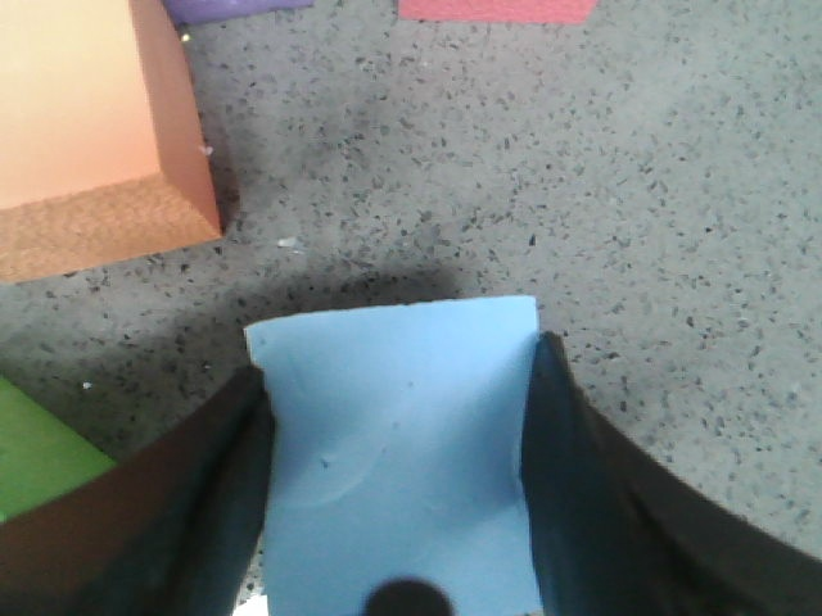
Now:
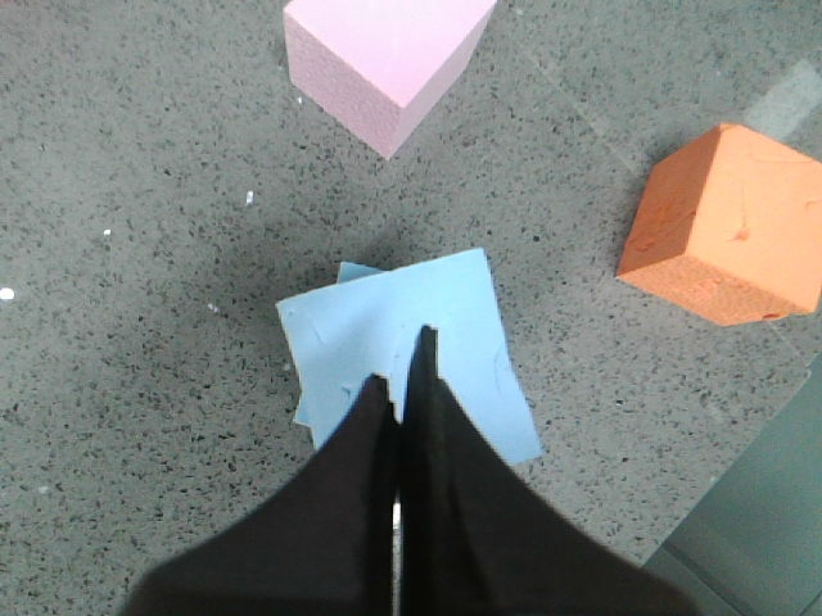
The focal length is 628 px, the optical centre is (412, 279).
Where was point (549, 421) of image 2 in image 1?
out of view
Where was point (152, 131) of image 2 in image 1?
[684, 256]
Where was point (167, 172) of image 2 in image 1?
[693, 322]
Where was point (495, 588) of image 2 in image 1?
on the gripper
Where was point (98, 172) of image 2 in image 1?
[600, 296]
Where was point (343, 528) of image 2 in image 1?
on the gripper
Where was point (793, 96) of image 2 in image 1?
out of view
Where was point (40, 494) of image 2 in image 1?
out of view
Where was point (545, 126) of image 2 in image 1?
out of view
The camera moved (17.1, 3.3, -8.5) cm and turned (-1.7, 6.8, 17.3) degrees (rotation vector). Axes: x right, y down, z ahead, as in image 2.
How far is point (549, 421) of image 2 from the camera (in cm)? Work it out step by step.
Match in image 1: out of view, so can't triangulate
Depth by eye ≈ 29.1 cm
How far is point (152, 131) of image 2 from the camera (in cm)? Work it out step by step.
Match in image 1: (684, 256)
Lens distortion: small
Corrected for the turn = (684, 256) rotated by (1.7, -6.8, -17.3) degrees = (580, 173)
Shift in x = 580 - 152 = 428 px
Pixels from centre = 580 - 412 = 168 px
Depth = (focal length · move right - pixels from centre · move ahead) / shift = (628 · 17.1 - 168 · (-8.5)) / 428 = (10738.8 - (-1428)) / 428 = 12166.8 / 428 = 28.4 cm
